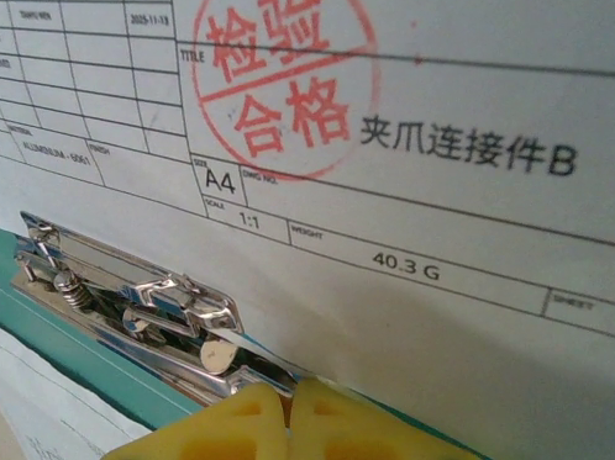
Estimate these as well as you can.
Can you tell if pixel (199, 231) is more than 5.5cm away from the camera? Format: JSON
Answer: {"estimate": true}
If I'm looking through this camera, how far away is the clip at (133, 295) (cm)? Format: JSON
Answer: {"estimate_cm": 10.3}
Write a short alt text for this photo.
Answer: Yellow gripper fingers in front of a stamped technical drawing and a green clipboard with a metal clip.
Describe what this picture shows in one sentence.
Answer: A close-up of a printed technical drawing sheet with a round red Chinese stamp, lying by the metal clip of a green clipboard, with the yellow fingers of a gripper at the bottom edge.
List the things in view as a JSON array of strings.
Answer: ["technical drawing sheet", "red round stamp mark", "metal clip", "green clipboard", "paper with handwriting", "yellow gripper fingers"]
